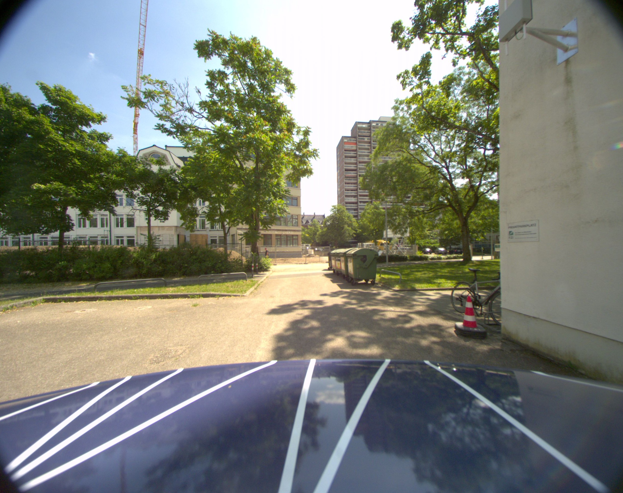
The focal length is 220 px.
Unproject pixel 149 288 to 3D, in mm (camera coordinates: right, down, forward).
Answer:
(-6839, 1766, 9366)

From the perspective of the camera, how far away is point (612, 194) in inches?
84.8

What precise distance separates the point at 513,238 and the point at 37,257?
57.3ft

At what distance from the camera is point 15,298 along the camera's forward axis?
7.79m

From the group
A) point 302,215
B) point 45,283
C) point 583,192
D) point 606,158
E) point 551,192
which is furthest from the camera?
point 302,215

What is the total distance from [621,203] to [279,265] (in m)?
21.8

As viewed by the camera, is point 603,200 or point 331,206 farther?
point 331,206

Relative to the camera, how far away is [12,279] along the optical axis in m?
9.91

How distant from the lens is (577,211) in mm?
2438

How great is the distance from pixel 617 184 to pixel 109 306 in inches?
396

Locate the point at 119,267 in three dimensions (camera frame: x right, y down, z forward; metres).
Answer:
(-9.69, 1.05, 11.26)

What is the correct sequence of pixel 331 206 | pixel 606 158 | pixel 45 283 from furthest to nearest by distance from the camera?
pixel 331 206 > pixel 45 283 > pixel 606 158

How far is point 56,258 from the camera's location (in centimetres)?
1042

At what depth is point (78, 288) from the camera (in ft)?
32.3

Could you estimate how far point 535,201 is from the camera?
2.84 metres

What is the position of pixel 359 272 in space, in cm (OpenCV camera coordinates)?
(185, 99, 839)

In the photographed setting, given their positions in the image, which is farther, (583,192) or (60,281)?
(60,281)

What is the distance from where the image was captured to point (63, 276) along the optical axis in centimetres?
1075

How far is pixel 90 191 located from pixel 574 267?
17281mm

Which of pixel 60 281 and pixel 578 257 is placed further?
pixel 60 281

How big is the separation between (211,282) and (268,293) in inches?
163

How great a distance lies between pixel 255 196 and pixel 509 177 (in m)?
10.3

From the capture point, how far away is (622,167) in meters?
2.09
